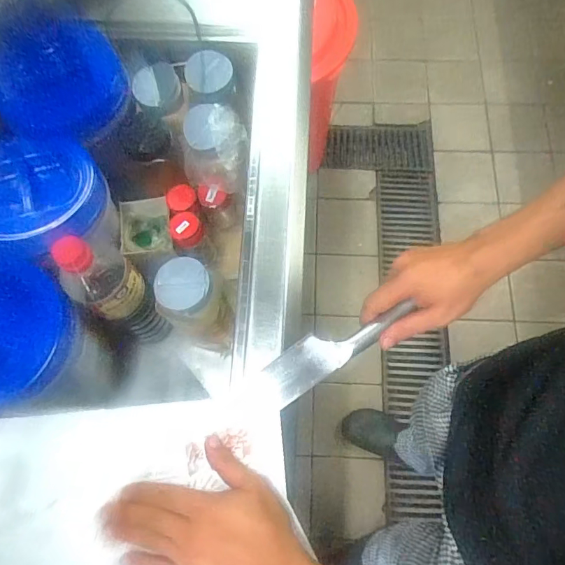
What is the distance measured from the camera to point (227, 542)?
35.8cm

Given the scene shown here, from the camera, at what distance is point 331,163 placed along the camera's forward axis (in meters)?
1.684

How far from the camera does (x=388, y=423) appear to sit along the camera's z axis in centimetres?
125.2

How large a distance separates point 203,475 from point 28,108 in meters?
0.502

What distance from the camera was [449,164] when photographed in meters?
1.544

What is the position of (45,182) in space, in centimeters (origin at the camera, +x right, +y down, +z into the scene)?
(-29.7, -12.5, 54.5)

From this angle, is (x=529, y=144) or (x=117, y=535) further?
(x=529, y=144)

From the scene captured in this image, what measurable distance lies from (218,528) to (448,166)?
148.0cm

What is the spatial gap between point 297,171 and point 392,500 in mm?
943

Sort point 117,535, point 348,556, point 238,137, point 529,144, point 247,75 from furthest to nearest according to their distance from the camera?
point 529,144
point 348,556
point 247,75
point 238,137
point 117,535

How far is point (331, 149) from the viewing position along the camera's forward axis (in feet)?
5.408

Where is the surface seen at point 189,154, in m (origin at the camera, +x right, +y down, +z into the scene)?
(-0.122, -0.169, 0.574)

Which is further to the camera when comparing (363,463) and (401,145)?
(401,145)

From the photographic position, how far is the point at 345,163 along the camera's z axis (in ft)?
5.561

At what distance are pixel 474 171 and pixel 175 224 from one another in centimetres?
131.3

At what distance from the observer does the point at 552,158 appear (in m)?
1.573

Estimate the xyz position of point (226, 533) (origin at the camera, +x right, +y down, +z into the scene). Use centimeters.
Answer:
(-4.6, 20.8, 36.0)

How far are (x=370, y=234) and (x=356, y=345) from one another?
1097 mm

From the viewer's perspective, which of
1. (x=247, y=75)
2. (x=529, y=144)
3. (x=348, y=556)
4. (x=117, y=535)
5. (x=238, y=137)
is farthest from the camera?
(x=529, y=144)

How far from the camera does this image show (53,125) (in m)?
0.568

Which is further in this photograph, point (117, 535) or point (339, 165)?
point (339, 165)

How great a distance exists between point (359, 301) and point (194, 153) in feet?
3.117

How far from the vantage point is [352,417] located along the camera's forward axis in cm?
127.3
